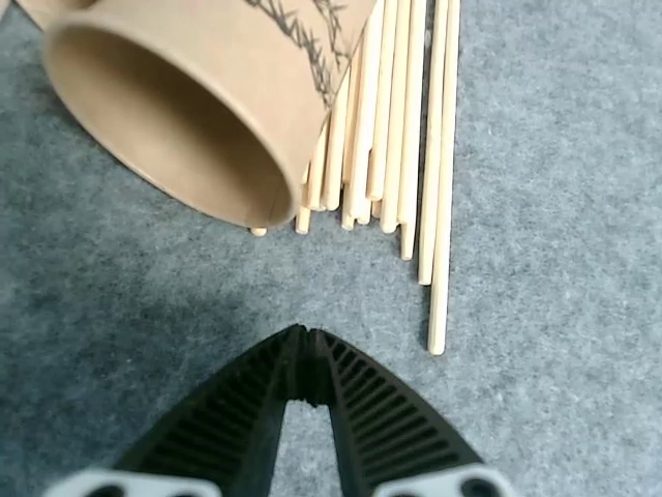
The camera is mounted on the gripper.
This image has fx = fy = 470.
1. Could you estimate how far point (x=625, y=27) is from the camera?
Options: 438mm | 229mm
229mm
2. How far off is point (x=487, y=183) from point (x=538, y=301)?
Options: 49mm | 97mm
49mm
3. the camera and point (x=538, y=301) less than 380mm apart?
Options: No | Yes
Yes
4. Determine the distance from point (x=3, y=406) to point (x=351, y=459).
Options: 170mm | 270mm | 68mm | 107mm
107mm
